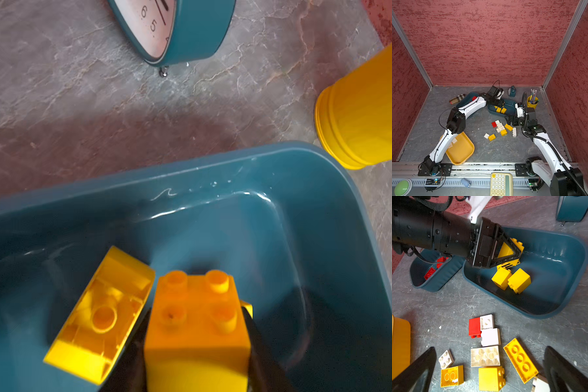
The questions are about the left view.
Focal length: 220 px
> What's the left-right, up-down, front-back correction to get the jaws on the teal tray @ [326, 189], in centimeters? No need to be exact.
right 9 / up 2 / forward 7
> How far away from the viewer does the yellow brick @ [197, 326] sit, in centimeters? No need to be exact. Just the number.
7
